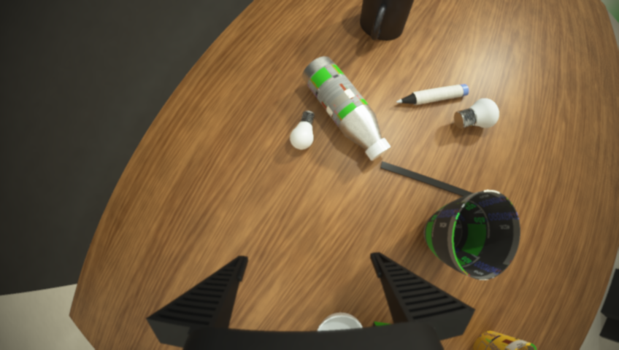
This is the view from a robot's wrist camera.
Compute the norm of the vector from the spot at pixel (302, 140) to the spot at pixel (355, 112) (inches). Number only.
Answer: 2.9
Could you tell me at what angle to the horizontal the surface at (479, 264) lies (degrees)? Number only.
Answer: 84
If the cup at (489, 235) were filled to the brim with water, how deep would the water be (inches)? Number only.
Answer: 4.2
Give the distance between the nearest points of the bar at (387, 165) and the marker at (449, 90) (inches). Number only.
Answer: 3.4
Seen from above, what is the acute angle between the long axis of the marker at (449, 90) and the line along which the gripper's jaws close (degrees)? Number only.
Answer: 12
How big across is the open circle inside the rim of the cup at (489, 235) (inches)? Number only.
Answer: 3.4
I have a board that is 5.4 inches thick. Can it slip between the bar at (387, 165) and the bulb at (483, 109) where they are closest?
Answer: no
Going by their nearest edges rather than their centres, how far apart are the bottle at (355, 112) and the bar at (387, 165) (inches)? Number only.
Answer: 0.4
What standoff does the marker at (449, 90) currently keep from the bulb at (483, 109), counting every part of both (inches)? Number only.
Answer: 0.7
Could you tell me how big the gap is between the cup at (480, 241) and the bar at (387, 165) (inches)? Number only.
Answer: 1.1
